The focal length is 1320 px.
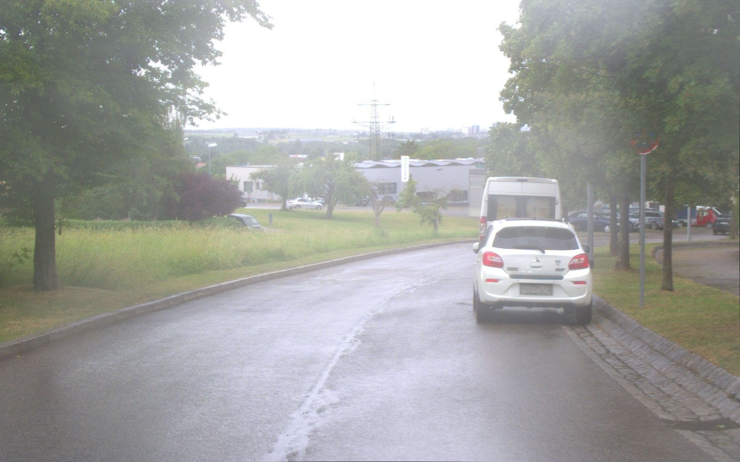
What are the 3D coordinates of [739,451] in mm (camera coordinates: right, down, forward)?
(2468, 1487, 8762)

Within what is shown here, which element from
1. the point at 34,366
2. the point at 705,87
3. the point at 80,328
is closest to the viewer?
the point at 705,87

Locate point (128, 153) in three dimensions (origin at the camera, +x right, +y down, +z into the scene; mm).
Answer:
(-3750, -1142, 20694)

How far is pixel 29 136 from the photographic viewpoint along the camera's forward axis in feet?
57.4

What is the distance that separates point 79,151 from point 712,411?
11042mm

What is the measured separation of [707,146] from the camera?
12.3 metres

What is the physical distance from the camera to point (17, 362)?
13.2 metres

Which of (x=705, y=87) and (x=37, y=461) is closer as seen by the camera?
(x=37, y=461)

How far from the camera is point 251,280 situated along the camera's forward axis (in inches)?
1073

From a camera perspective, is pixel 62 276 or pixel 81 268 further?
pixel 81 268

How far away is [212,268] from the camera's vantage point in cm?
2818

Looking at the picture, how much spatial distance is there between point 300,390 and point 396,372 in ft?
5.21

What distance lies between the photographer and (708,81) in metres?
11.8

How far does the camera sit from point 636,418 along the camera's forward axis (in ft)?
33.7

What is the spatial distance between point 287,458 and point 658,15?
5.53m

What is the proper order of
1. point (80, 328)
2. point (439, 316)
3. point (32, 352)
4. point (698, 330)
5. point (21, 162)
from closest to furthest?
point (32, 352), point (698, 330), point (80, 328), point (21, 162), point (439, 316)

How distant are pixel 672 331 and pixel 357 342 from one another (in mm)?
3721

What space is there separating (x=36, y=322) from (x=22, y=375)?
4.59 metres

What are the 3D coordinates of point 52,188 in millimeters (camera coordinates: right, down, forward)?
(-4817, -586, 20231)

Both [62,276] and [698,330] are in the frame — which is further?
[62,276]

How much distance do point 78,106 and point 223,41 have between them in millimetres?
2554

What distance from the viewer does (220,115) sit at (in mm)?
23649

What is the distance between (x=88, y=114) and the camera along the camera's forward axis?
18.3m
